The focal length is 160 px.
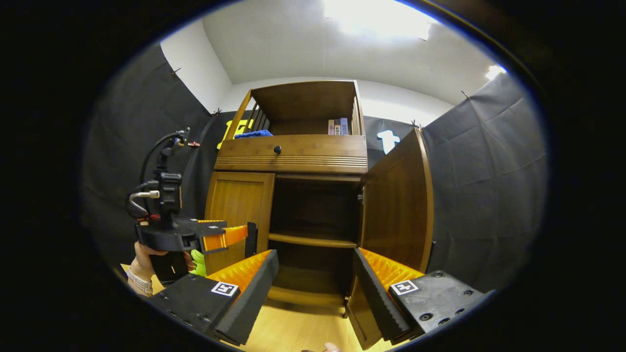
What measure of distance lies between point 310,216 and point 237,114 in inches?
18.98

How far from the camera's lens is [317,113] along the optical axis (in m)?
0.635

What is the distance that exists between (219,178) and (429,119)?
5.456 ft

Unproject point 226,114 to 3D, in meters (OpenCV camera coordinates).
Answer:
(-0.579, -0.489, 0.843)

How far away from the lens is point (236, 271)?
0.087 metres

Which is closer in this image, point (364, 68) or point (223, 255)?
point (223, 255)

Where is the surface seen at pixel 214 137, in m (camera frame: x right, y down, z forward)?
(-0.608, -0.295, 0.788)

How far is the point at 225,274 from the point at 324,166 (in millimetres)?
280

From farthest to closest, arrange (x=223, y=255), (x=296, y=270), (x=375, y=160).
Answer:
(x=375, y=160), (x=296, y=270), (x=223, y=255)

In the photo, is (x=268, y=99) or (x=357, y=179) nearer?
(x=357, y=179)

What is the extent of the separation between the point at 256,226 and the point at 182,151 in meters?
0.734

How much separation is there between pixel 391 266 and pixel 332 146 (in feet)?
0.952

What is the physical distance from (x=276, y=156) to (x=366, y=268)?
0.993 feet

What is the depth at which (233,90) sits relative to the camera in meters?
1.462

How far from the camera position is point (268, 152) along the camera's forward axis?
1.122 feet

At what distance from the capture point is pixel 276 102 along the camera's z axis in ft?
1.870

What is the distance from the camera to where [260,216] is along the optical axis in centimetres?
32.2

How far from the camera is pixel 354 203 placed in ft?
1.916

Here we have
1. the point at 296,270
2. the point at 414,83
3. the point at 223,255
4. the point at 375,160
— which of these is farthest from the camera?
the point at 414,83

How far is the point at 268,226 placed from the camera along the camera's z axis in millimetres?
320

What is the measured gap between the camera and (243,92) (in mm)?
1410

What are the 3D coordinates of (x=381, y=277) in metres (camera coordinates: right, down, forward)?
(0.044, 0.073, 0.078)

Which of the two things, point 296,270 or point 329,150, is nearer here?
point 329,150
